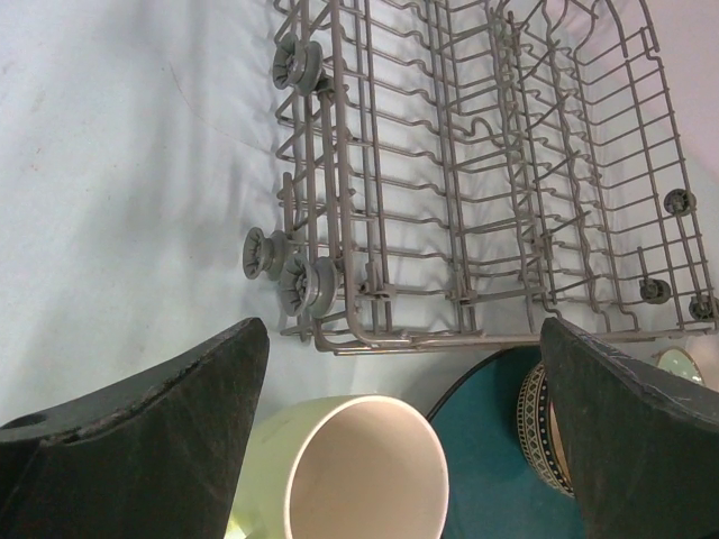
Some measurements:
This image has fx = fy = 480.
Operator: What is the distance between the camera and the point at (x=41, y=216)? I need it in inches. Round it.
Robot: 10 inches.
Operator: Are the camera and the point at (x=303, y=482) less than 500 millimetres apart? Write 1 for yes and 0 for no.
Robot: 1
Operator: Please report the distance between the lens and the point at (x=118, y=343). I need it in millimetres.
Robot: 258 millimetres.
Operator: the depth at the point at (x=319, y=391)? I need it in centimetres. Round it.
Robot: 31 centimetres.
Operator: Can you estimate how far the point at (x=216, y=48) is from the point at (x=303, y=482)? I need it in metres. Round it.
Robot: 0.28 metres.
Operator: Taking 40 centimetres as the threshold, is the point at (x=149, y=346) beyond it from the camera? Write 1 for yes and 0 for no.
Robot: 0
